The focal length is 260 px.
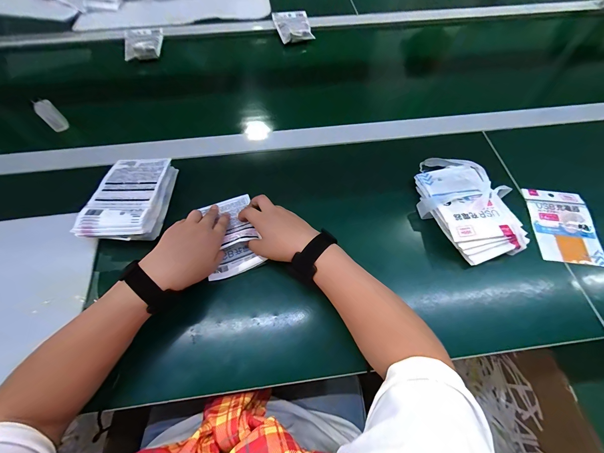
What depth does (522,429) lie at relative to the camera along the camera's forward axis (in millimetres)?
749

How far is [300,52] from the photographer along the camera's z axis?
2.473 ft

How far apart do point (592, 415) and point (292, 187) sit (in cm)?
141.6

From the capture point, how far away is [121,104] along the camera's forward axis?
68.2 centimetres

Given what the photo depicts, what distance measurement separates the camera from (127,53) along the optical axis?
0.68m

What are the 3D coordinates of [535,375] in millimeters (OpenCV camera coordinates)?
(607, 387, 678)

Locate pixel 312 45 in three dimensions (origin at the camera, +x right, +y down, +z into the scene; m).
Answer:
(0.031, -0.523, 0.752)

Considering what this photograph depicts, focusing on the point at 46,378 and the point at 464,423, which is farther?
the point at 46,378

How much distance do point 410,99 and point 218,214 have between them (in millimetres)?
1411

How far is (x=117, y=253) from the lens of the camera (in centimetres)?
42.2

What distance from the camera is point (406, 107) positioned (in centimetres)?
144.3

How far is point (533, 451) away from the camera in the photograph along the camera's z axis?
2.379 feet

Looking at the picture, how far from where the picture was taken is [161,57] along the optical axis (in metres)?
0.69

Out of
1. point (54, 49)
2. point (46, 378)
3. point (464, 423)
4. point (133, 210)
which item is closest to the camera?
point (464, 423)

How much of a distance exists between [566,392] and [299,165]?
2.616 ft

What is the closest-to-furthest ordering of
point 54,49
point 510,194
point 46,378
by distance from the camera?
point 46,378
point 510,194
point 54,49

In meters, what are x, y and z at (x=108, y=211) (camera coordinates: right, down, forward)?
(-0.289, -0.022, 0.389)

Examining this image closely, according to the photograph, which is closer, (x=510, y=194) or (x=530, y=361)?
(x=510, y=194)

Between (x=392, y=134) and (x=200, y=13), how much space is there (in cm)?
76.1

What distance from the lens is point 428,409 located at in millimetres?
228

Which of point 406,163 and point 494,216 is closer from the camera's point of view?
point 494,216

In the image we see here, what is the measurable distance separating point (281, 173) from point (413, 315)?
1.201 ft

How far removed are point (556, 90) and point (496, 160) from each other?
0.73 m
